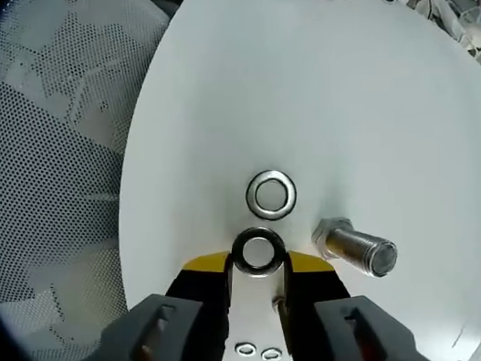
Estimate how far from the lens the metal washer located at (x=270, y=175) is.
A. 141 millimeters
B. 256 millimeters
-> A
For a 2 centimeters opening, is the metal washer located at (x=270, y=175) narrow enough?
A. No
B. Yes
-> A
